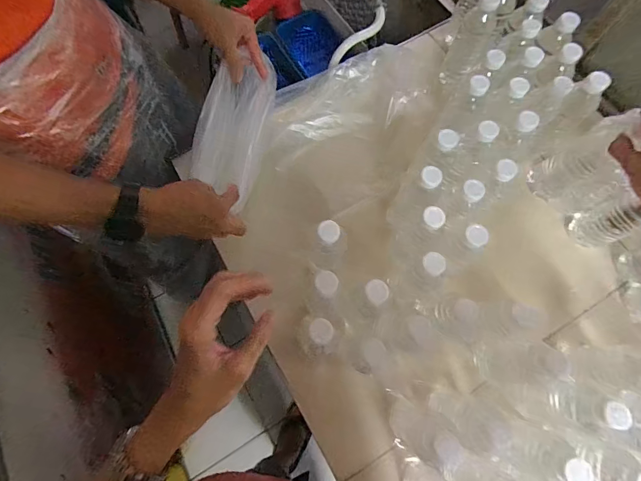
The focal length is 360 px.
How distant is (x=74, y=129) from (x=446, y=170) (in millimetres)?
516

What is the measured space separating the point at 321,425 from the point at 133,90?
0.576m

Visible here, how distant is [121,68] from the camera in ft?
1.640

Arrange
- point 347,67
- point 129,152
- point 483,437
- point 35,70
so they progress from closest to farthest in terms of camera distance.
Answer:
point 35,70
point 483,437
point 129,152
point 347,67

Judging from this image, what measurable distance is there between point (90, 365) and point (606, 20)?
117.0 centimetres

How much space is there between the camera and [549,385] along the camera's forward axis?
0.477 metres

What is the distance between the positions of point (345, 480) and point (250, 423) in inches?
37.10

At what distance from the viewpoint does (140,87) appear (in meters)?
0.546

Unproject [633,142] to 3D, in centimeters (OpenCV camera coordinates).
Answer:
(34.3, -10.9, 40.0)

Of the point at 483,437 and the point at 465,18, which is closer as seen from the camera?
the point at 483,437

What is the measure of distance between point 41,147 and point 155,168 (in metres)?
0.182

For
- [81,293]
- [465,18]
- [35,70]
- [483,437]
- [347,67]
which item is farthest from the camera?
[81,293]

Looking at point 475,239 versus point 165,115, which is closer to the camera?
point 475,239

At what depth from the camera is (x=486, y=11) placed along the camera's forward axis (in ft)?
1.846

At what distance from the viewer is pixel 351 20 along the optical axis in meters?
0.822

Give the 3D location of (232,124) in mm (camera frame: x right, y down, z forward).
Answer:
(-147, -194, 581)

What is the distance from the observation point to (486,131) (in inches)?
19.24

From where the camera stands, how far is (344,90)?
0.680 meters

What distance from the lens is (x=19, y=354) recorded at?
59.1 centimetres

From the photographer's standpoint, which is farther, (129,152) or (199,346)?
(129,152)

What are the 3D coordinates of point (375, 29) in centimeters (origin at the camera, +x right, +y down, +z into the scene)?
(11.2, -43.5, 72.2)

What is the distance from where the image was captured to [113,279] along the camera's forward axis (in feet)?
2.985

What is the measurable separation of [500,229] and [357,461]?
43.9 cm
